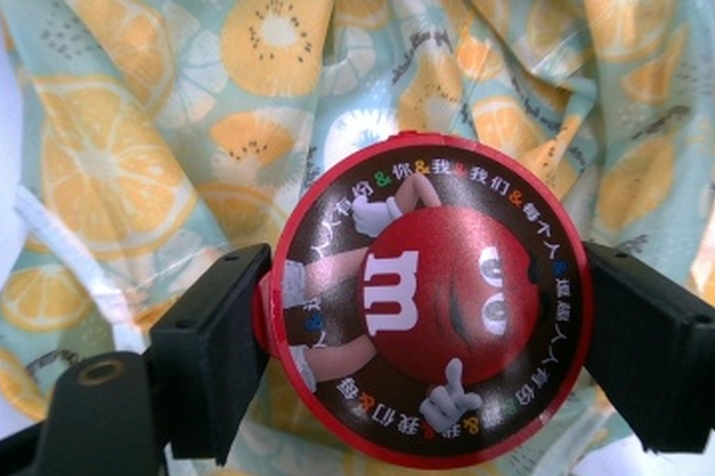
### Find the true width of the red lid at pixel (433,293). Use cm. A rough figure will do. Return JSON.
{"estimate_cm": 6}

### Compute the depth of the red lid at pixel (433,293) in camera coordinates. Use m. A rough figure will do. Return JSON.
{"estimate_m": 0.08}

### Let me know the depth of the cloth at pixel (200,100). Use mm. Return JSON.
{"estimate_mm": 156}

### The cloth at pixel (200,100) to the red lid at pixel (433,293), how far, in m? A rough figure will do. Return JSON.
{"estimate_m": 0.12}

